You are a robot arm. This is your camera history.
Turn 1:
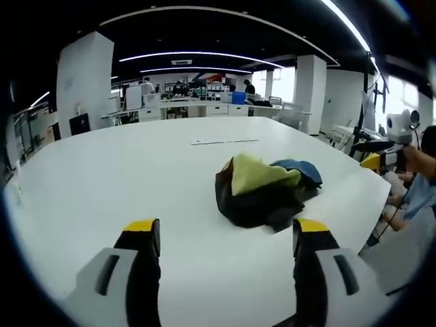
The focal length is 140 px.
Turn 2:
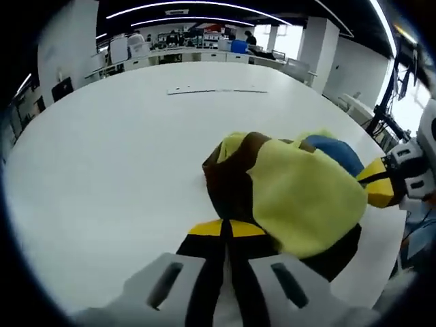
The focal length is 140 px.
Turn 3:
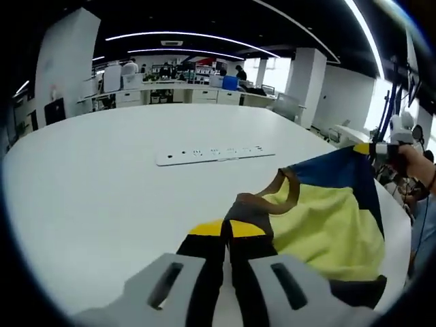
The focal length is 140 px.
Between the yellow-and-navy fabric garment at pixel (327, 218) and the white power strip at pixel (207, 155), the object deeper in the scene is the white power strip.
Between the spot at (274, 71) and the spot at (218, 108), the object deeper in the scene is the spot at (274, 71).
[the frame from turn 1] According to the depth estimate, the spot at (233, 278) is 0.140 meters from the camera.
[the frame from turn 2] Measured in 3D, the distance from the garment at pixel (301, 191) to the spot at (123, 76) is 0.848 meters.
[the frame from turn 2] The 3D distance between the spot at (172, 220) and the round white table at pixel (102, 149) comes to 0.167 meters.
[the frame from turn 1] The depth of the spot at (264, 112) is 3.354 meters.
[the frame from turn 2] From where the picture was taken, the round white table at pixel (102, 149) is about 0.166 meters away.
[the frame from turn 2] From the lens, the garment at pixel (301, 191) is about 0.070 meters away.
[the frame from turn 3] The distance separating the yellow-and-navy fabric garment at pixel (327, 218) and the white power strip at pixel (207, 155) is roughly 0.264 meters.
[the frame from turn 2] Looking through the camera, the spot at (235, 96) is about 0.334 meters away.
